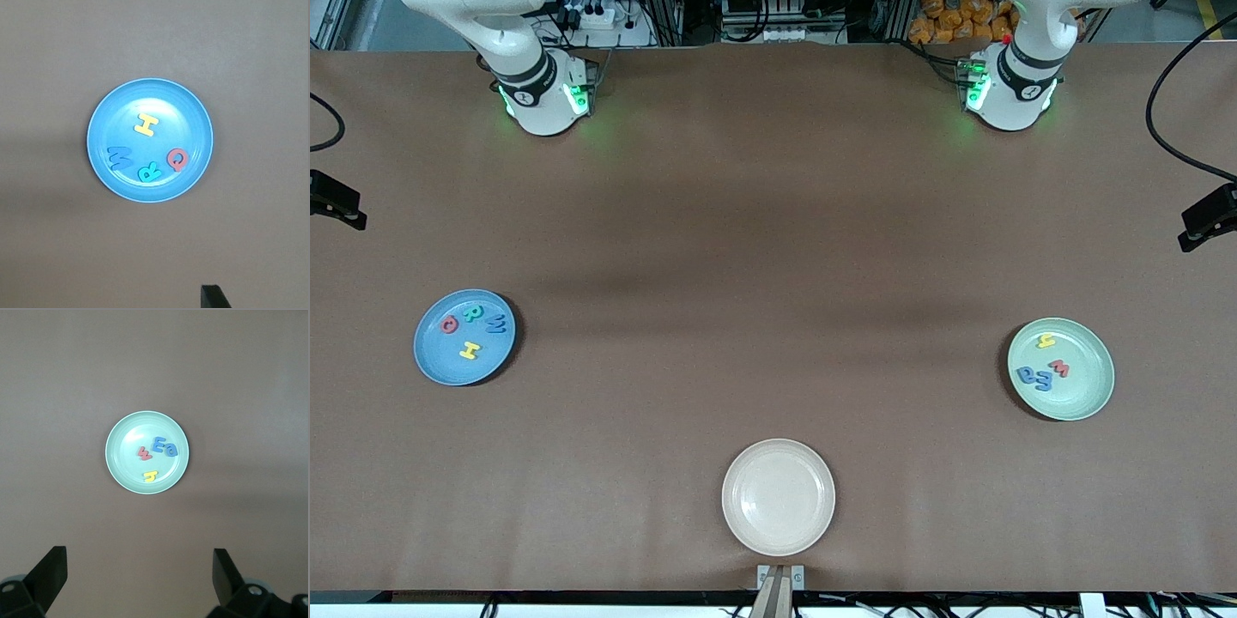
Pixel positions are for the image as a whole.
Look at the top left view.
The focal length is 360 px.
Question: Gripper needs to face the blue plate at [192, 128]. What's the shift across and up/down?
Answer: Right: 13 centimeters, then up: 6 centimeters

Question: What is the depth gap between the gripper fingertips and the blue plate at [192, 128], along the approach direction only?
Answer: Approx. 42 centimeters

